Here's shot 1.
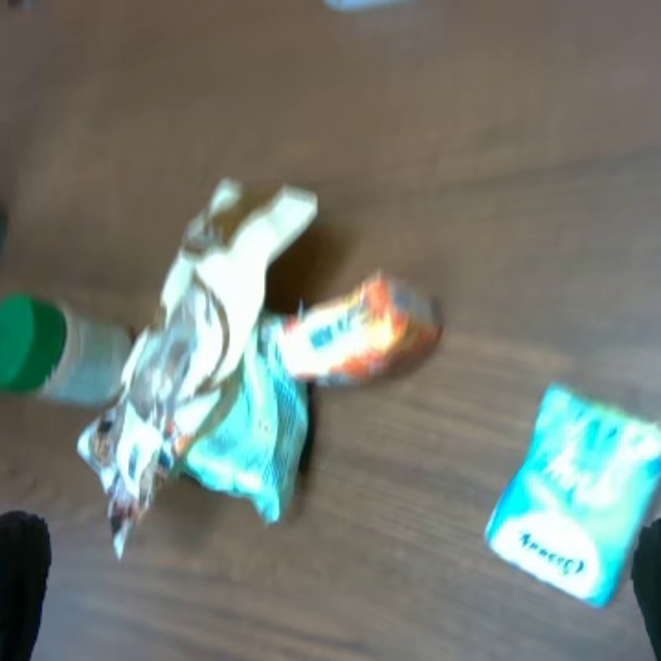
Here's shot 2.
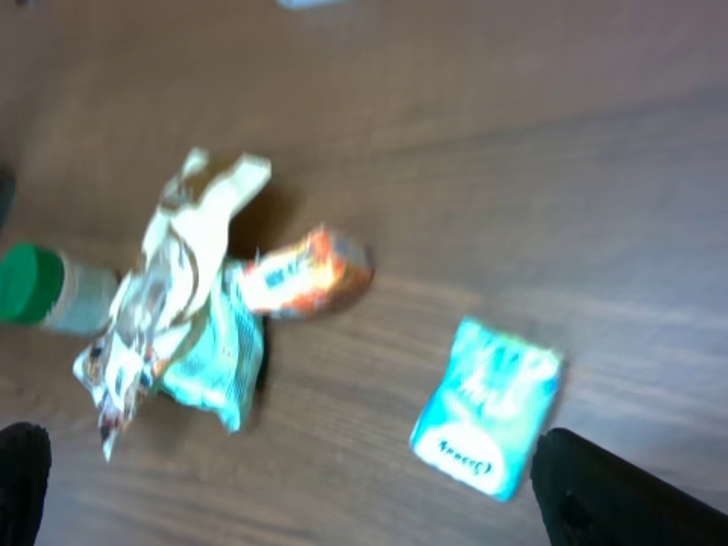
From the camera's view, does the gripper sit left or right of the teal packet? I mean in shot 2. Left
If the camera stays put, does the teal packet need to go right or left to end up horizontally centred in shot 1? Left
